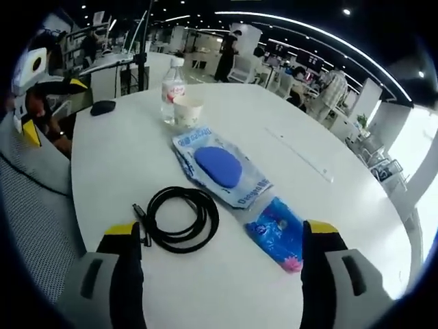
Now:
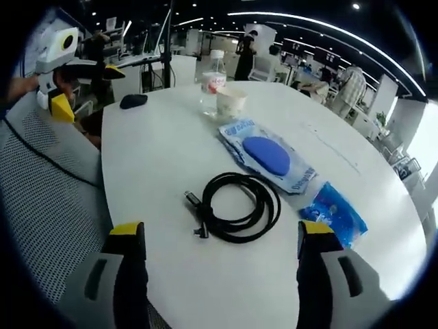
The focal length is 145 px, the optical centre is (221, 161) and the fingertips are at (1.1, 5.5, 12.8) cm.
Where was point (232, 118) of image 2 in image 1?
[187, 127]
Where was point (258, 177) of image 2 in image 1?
[203, 190]
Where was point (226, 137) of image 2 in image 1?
[178, 148]
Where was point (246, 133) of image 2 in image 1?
[199, 144]
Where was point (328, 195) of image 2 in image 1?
[276, 210]
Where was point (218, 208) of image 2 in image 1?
[161, 220]
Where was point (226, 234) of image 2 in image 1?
[168, 245]
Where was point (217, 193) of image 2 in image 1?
[162, 206]
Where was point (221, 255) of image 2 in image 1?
[163, 263]
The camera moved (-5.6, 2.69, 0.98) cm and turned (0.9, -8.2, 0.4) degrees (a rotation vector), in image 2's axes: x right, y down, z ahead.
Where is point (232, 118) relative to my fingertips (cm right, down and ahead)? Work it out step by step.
Match in image 1: (187, 127)
Lens distortion: small
Corrected for the turn = (187, 127) rotated by (-0.9, 8.2, -0.4) degrees = (208, 130)
Disparity in x = 208 - 232 = -24 px
Pixels from centre = 208 - 221 = -13 px
Depth = (focal length · move right - pixels from centre · move ahead) / disparity = (145 · (-5.6) - (-13) · 0.98) / (-24) = (-812 - (-12.74)) / (-24) = -799.26 / (-24) = 33.3 cm
Right of the camera ≈ 2.6 cm
Down from the camera ≈ -10.3 cm
Offset = (right, down, depth) - fingertips = (2.6, -10.3, 33.3) - (1.1, 5.5, 12.8) = (1.5, -15.8, 20.5) cm
Between the fingers? no
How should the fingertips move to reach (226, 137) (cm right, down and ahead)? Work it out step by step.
Match in image 1: (178, 148)
Lens distortion: small
Corrected for the turn = (178, 148) rotated by (-0.9, 8.2, -0.4) degrees = (200, 151)
Disparity in x = 200 - 226 = -26 px
Pixels from centre = 200 - 221 = -21 px
Depth = (focal length · move right - pixels from centre · move ahead) / disparity = (145 · (-5.6) - (-21) · 0.98) / (-26) = (-812 - (-20.58)) / (-26) = -791.42 / (-26) = 30.4 cm
Right of the camera = (x - centre x) · depth / focal length = (226 - 221) · 30.4 / 145 = 1.0 cm
Down from the camera = (y - centre y) · depth / focal length = (137 - 161) · 30.4 / 145 = -5.0 cm
Offset = (right, down, depth) - fingertips = (1.0, -5.0, 30.4) - (1.1, 5.5, 12.8) = (-0.1, -10.5, 17.6) cm
Between the fingers? no
